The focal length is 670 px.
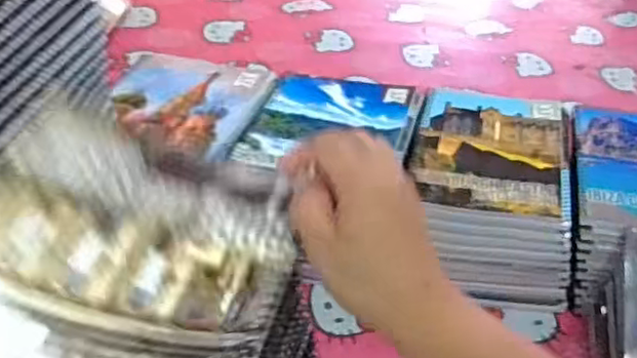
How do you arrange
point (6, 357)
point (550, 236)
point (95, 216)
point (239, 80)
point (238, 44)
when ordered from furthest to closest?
point (238, 44) → point (239, 80) → point (550, 236) → point (95, 216) → point (6, 357)

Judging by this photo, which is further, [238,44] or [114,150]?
[238,44]

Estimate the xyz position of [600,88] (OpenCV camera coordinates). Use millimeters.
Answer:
(434, -140, 967)

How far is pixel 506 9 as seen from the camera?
3.816 ft

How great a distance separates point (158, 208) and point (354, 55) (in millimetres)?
729

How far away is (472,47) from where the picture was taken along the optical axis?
3.473 ft

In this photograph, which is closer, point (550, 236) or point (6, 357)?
point (6, 357)

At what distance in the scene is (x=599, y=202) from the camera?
573mm

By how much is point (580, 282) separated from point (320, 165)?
35.4 cm

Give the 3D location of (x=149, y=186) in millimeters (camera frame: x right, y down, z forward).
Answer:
(-82, 3, 378)

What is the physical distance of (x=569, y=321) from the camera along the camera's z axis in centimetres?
61.3

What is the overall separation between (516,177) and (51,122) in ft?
1.28

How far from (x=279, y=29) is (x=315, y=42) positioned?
0.08 meters

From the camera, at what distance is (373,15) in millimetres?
1158

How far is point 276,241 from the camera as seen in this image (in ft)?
1.22

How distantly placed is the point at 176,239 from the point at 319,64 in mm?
709

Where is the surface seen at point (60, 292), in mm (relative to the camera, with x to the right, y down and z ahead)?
(-111, 51, 344)

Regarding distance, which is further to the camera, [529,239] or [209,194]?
[529,239]

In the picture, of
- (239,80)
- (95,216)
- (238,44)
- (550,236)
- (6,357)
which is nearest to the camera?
(6,357)

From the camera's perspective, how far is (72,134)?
0.38 metres

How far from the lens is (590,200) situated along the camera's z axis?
22.73 inches

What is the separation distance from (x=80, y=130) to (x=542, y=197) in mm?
378

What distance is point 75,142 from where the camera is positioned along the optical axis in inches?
14.94
